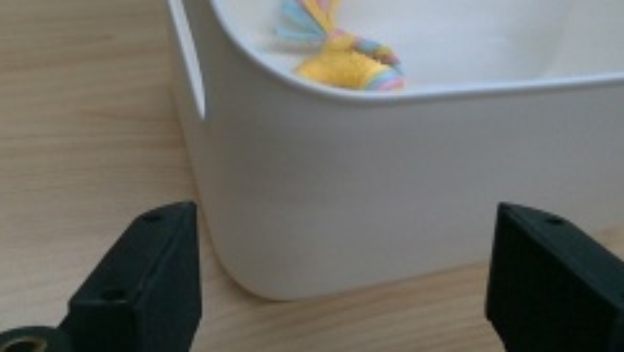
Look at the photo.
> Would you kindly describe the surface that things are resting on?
It is a light brown surface that looks like wood.
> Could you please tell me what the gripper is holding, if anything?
The gripper does not appear to be holding anything; its jaws are open.
> What's the depth to the spot at (340,50)?
I'd estimate 33.8 centimeters.
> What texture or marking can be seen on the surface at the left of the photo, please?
Faint wood grain
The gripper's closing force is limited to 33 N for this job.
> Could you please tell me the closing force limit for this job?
33 N
